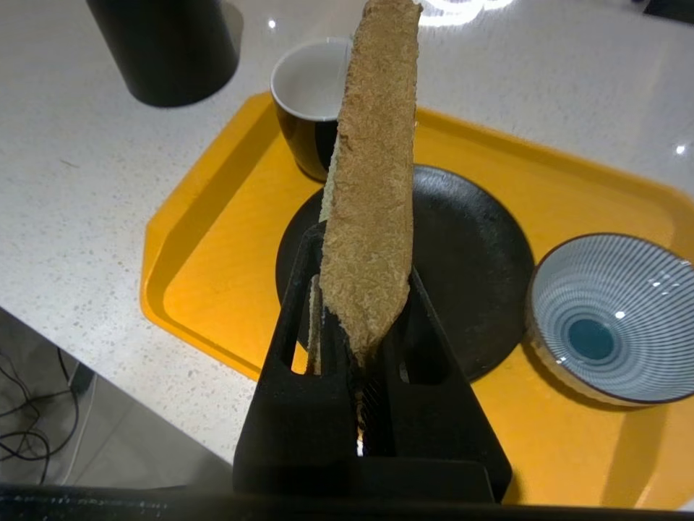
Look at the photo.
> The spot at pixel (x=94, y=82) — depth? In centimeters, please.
~52.5cm.
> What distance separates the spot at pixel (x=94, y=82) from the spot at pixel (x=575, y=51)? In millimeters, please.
~536mm.
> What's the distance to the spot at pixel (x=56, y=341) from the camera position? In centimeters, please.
~37.7cm.
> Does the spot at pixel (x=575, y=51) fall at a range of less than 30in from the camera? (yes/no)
Yes.
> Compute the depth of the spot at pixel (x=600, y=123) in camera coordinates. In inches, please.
~18.3in.
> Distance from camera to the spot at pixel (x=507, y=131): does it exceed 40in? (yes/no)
No.
